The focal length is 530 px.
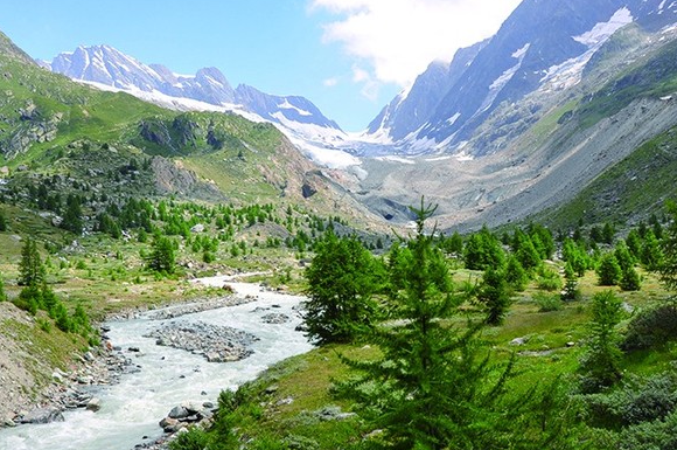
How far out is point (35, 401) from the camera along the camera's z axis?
36053mm

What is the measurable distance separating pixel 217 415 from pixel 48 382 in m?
17.1

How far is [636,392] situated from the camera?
20.5m

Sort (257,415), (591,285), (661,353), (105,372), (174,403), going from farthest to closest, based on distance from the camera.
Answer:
(591,285), (105,372), (174,403), (257,415), (661,353)

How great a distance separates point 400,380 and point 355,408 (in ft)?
3.35

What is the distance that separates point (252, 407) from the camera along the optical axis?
33.4 meters

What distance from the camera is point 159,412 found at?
120ft

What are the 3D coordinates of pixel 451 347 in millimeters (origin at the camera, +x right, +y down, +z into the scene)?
(2108, 2356, 10213)

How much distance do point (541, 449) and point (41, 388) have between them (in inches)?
1562

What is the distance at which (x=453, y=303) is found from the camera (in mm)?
10517

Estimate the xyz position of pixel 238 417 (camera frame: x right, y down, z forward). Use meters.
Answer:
(-6.32, 12.21, 32.19)

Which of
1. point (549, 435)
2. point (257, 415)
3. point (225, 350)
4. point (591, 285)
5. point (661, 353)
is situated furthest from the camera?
point (591, 285)

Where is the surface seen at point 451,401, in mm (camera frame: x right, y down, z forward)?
(1939, 3099, 9322)

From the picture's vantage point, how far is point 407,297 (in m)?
10.6

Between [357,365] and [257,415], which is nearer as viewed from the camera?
[357,365]

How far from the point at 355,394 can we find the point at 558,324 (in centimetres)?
3979

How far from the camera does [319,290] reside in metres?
50.1

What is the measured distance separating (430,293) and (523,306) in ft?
178

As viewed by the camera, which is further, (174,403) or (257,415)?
(174,403)

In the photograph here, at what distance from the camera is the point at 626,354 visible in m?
27.4

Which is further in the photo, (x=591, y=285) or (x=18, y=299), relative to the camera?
(x=591, y=285)

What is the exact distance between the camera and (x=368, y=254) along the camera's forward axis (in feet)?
190

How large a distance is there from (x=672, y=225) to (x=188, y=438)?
1098 inches
